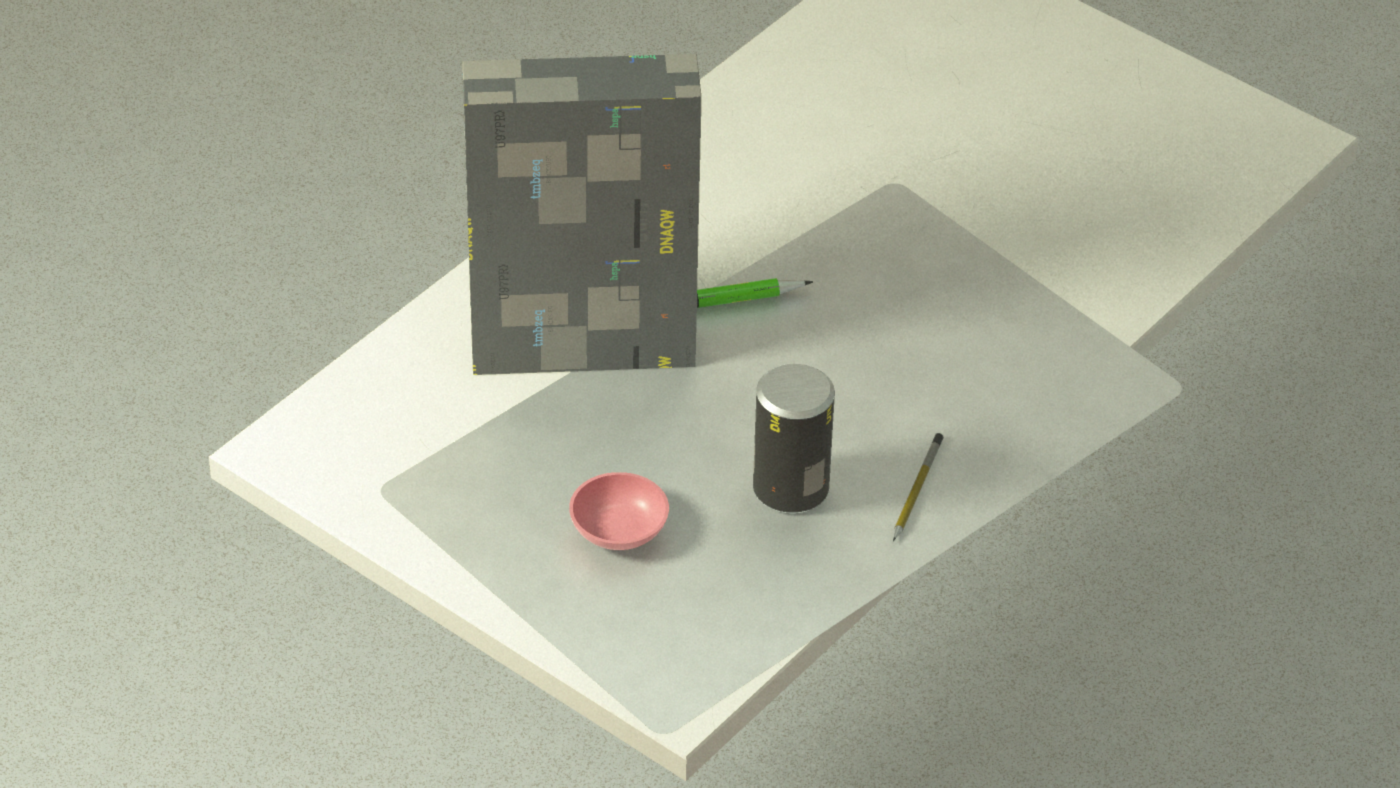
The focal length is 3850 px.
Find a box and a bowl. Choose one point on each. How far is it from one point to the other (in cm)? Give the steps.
Box: at (582, 212), depth ~ 329.5 cm
Bowl: at (619, 510), depth ~ 329.8 cm
Gap in the image plane ~ 25.7 cm
Depth gap = 329.8 - 329.5 = 0.3 cm
Straight-line distance = sqrt(gap in the image plane**2 + depth gap**2) = sqrt(25.7**2 + 0.3**2) = 25.7 cm
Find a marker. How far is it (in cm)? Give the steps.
Location: (746, 291)
Edges: (697, 298), (812, 282)
Size in pixels = sqrt((812 - 697)**2 + (298 - 282)**2) = 116 px
True size ~ 10.8 cm
Depth = focal length * true size / size in pixels = 3850 * 10.8 / 116 = 358.4 cm
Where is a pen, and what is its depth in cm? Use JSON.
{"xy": [918, 484], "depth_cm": 332.1}
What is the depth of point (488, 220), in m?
3.294
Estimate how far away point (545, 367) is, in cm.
341.9
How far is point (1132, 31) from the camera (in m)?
3.787
